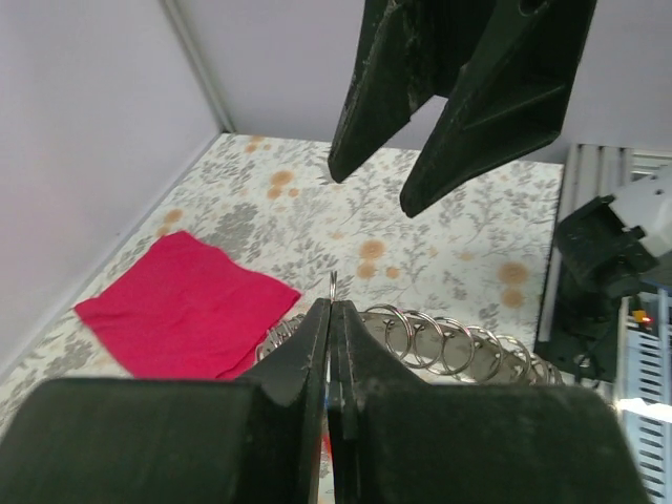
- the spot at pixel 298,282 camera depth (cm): 61.7
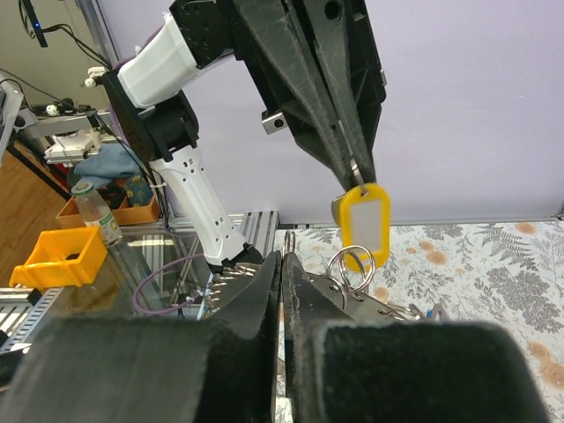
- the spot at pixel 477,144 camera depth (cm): 76.7
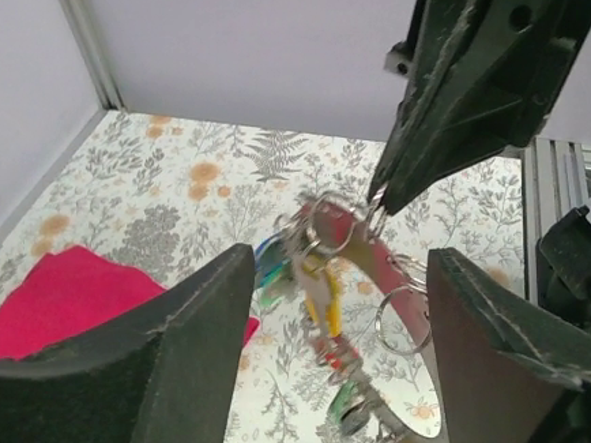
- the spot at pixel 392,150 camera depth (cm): 17.9
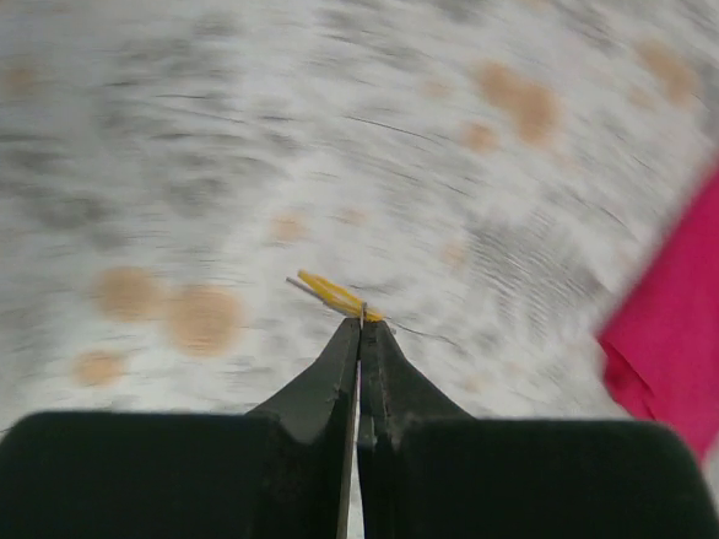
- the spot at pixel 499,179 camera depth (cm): 33.1
